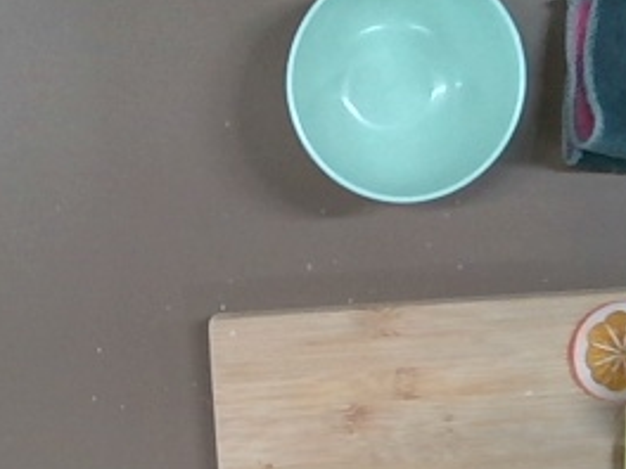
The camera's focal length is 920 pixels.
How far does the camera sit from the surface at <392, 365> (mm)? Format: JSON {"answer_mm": 523}
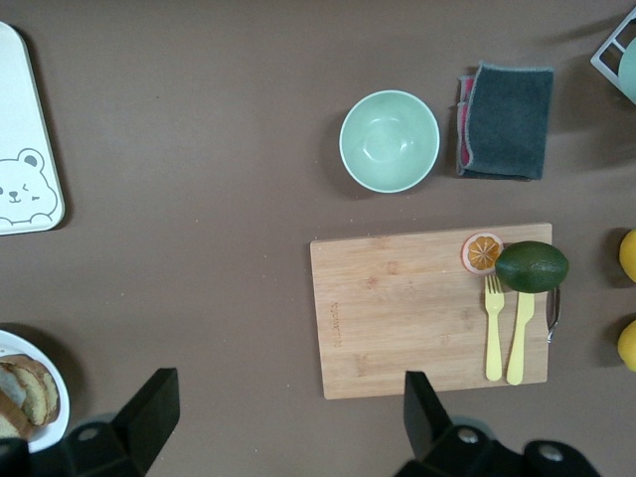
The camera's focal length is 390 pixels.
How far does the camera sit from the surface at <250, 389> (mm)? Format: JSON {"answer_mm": 581}
